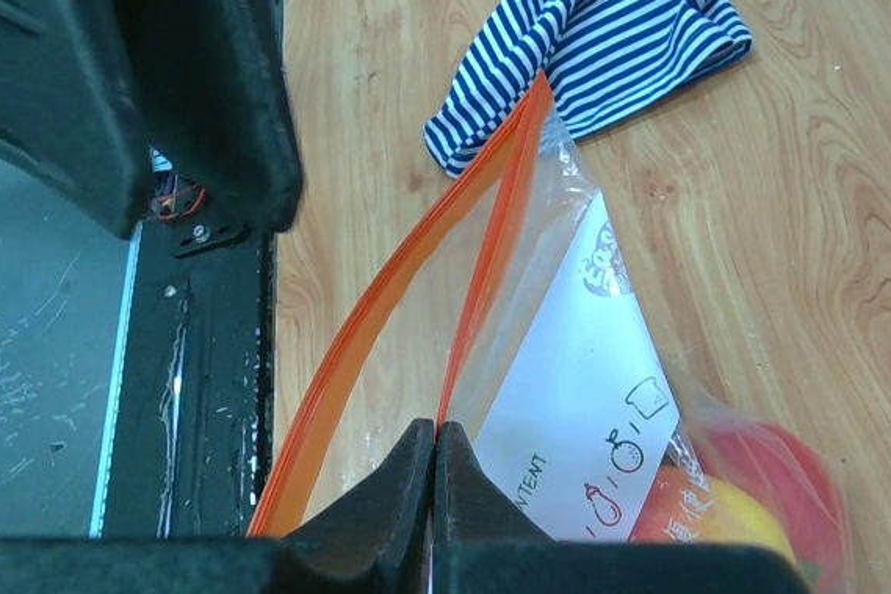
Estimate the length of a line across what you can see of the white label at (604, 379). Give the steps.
Real span ~ 4.9 cm
Opposite edges: (523, 340), (679, 416)
Span in the image = sqrt((679 - 523)**2 + (416 - 340)**2) = 174 px
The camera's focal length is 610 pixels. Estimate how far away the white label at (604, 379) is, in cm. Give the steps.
Depth = focal length * real span / span in the image = 610 * 4.9 / 174 = 17.2 cm
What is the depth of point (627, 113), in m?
0.400
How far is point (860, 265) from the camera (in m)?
0.324
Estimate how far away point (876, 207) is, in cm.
33.4
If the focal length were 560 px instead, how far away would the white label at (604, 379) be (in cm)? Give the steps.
Depth = focal length * real span / span in the image = 560 * 4.9 / 174 = 15.8 cm
